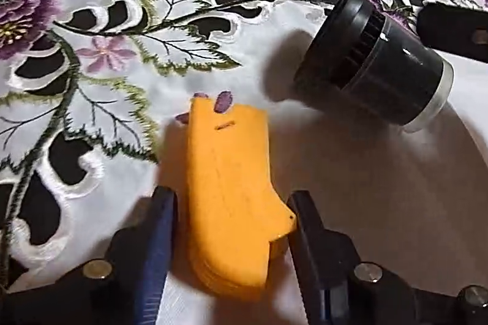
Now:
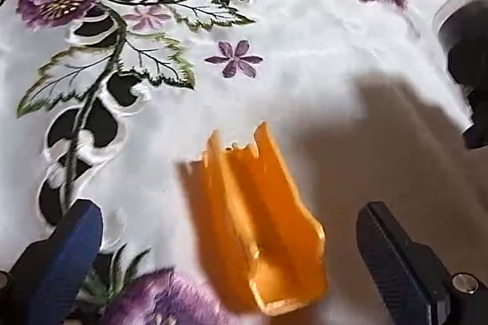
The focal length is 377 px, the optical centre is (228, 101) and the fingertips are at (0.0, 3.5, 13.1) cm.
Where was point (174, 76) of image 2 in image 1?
[134, 142]
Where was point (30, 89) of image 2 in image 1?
out of view
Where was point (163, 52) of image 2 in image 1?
[122, 106]
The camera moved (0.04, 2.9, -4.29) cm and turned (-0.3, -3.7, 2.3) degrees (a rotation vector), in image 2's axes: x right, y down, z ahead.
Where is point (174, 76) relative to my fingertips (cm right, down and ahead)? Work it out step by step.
In image 1: (134, 142)
Lens distortion: small
Without the rotation = (134, 142) rotated by (0.3, 3.7, -2.3) degrees = (161, 143)
Shift in y = 143 - 76 = 67 px
Pixels from centre = 143 - 101 = 42 px
Depth = (focal length * move down - pixels from centre * move ahead) / shift = (377 * 2.9 - 42 * (-4.29)) / 67 = (1093.3 - (-180.18)) / 67 = 1273.48 / 67 = 19.0 cm
Right of the camera = (x - centre x) * depth / focal length = (174 - 228) * 19.0 / 377 = -2.7 cm
Down from the camera = (y - centre y) * depth / focal length = (76 - 101) * 19.0 / 377 = -1.3 cm
Offset = (right, down, depth) - fingertips = (-2.7, -1.3, 19.0) - (0.0, 3.5, 13.1) = (-2.7, -4.8, 5.9) cm
Between the fingers? no
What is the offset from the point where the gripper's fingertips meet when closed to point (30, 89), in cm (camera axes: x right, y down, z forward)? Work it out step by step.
In image 1: out of view, so can't triangulate
Depth: about 17.5 cm
Right of the camera: about -10.2 cm
Down from the camera: about -0.6 cm
Offset = (right, down, depth) - fingertips = (-10.2, -0.6, 17.5) - (0.0, 3.5, 13.1) = (-10.2, -4.1, 4.4) cm
Between the fingers? no
